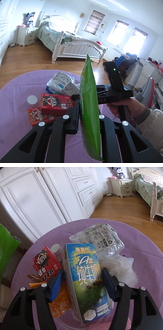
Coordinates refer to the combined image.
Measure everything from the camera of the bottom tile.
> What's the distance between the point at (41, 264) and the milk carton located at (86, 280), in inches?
~3.8 in
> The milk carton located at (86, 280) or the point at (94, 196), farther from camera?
The point at (94, 196) sits farther back.
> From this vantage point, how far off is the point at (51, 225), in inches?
The depth is 26.6 in.
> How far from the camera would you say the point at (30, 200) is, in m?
0.422 m.
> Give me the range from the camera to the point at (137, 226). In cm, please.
I'd say 86.7 cm.
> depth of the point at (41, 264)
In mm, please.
Its depth is about 137 mm.
